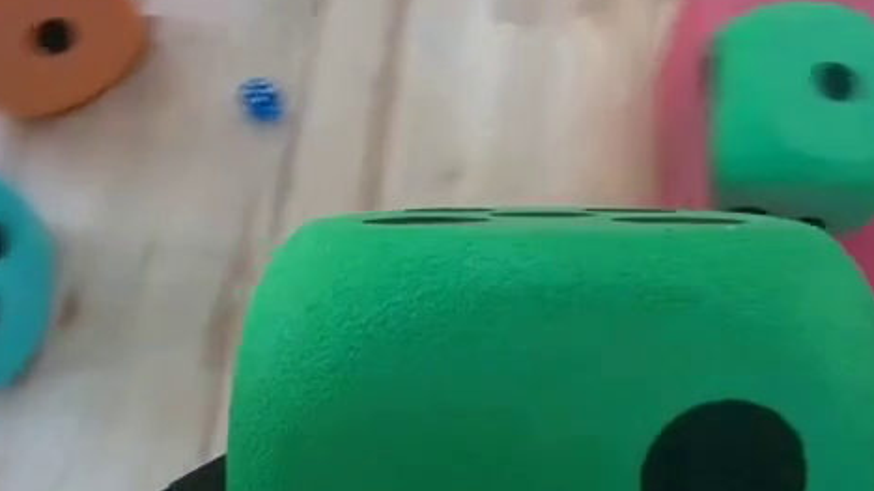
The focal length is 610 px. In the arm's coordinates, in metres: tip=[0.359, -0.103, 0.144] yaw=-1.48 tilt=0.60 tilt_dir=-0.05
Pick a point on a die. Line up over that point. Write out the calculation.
Die: at (566, 435)
Spot straight below the gripper: (542, 434)
Error right in the image ≈ -0.005 m (as if seen from straight overhead; perspective puts the point's pixel right of the landing spot)
Error up in the image ≈ -0.004 m
Image right, in the arm's axes = (cos(yaw), sin(yaw)) = (cos(-1.48), sin(-1.48)) = (0.091, -0.996)
Image up, in the arm's axes = (-sin(yaw), cos(yaw)) = (0.996, 0.091)
Move = error right * image right + error up * image up = -0.005 * (0.091, -0.996) + (-0.004) * (0.996, 0.091) = (-0.004, 0.005) m
Target = tip + move = (0.359, -0.103) + (-0.004, 0.005) = (0.355, -0.098) m
Length of the move = sqrt((-0.004)^2 + 0.005^2) = 0.006 m
Already lined up (within 0.02 m)? 0.006 < 0.02, so yes
